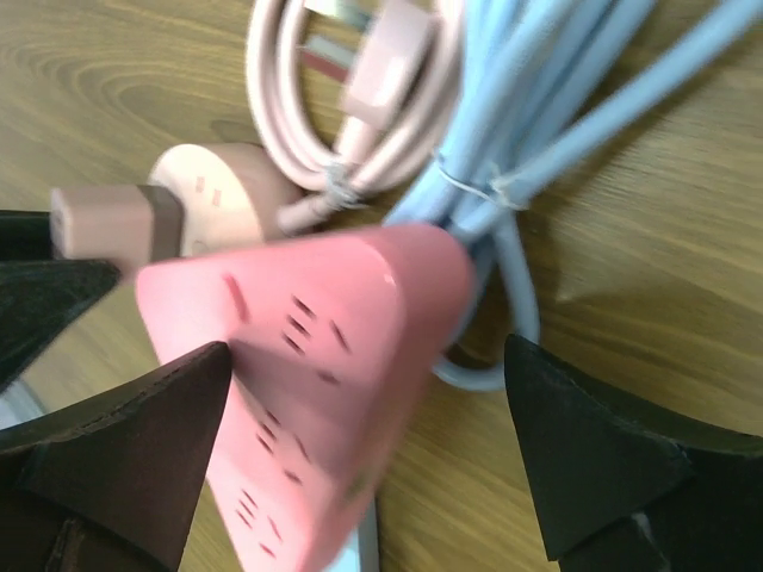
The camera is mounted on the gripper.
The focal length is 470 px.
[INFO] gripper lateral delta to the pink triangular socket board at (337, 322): Left: 0.6 cm.
